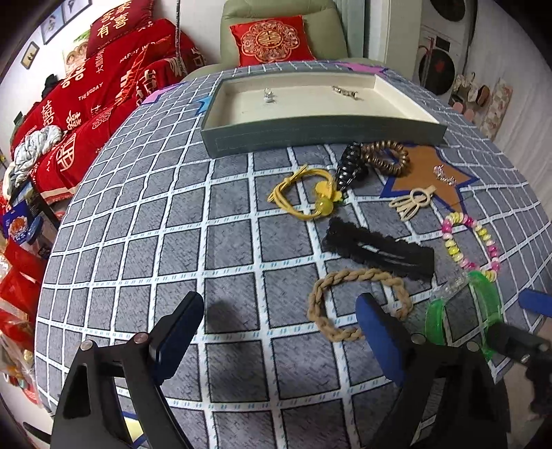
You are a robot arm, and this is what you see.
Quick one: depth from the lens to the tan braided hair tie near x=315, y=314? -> The z-distance from the camera to the tan braided hair tie near x=315, y=314 is 11.3 cm.
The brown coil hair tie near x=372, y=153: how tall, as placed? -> In this pose, the height of the brown coil hair tie near x=372, y=153 is 2.0 cm.
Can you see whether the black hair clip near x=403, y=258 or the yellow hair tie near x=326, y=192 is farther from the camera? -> Looking at the black hair clip near x=403, y=258 and the yellow hair tie near x=326, y=192, the one further back is the yellow hair tie.
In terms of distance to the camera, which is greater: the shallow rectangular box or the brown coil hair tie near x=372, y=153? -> Looking at the shallow rectangular box and the brown coil hair tie near x=372, y=153, the one further back is the shallow rectangular box.
